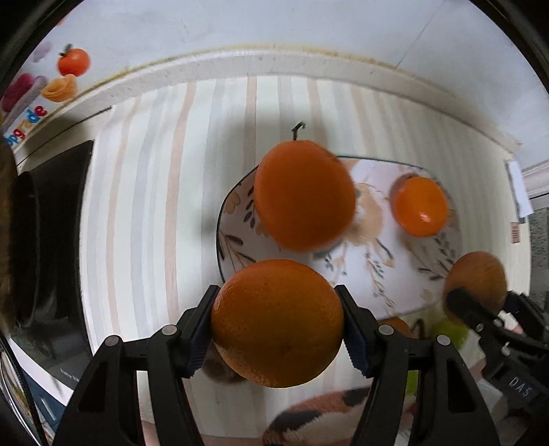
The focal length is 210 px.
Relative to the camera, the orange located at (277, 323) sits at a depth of 7.7 centimeters.
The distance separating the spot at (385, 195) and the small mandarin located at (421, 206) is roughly 4.9 centimeters.
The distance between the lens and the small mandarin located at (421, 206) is 16.5 centimeters.
